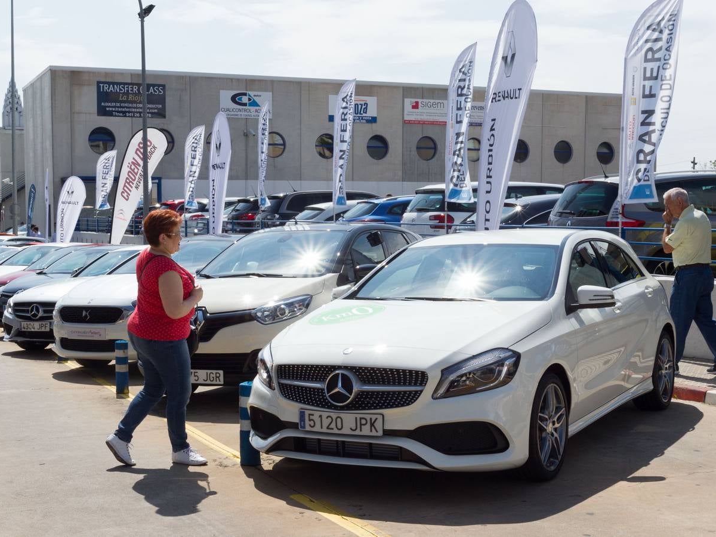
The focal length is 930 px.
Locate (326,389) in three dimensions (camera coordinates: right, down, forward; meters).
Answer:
(-0.18, 0.70, 5.37)

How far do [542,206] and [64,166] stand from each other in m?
35.6

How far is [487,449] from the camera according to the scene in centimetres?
526

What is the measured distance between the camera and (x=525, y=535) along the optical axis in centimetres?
474

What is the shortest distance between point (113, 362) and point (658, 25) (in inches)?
311

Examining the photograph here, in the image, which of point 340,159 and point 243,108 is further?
point 243,108

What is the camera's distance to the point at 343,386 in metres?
5.34

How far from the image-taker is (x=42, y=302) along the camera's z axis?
12.3m

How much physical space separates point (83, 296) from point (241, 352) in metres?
3.51

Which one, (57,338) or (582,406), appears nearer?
(582,406)

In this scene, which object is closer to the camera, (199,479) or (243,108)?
(199,479)

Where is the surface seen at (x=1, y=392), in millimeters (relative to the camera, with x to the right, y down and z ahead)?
(-3597, 1255, 9325)

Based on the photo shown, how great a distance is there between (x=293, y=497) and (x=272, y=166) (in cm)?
4528

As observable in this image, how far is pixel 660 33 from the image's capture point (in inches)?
439

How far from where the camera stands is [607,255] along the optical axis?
24.5ft

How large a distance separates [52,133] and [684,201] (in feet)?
142

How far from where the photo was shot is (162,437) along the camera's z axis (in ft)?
23.6

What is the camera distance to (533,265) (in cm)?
655

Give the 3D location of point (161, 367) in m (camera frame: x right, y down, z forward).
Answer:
(-1.28, 0.64, 6.02)

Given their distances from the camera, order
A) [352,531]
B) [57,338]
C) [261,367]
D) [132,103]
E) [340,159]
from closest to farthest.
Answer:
[352,531] → [261,367] → [57,338] → [340,159] → [132,103]

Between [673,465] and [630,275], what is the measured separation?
197 cm

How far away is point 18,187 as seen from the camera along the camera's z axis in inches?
2562

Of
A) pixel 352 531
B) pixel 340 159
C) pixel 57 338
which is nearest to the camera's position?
pixel 352 531
